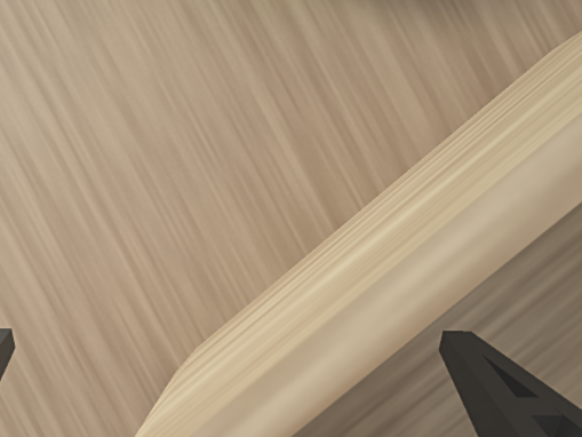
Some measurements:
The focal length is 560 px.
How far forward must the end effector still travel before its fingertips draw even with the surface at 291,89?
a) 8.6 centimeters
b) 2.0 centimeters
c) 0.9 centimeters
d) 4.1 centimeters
d
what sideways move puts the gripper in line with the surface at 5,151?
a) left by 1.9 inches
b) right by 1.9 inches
a
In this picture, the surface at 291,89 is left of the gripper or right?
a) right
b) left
a
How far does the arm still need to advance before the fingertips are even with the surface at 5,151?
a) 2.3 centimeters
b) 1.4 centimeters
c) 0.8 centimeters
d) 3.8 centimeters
d
